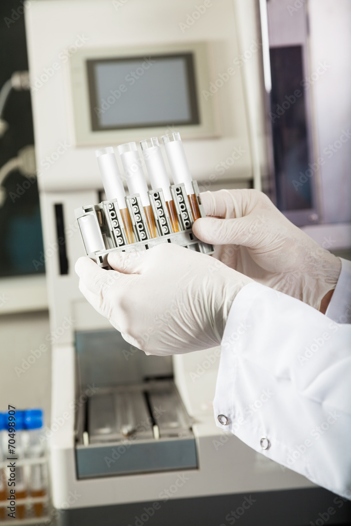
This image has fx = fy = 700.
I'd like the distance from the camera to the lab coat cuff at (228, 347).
Around 25 inches.
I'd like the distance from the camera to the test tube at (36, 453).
Around 36 inches.
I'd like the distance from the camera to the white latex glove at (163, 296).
Around 26 inches.
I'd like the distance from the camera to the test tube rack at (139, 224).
Around 26 inches.
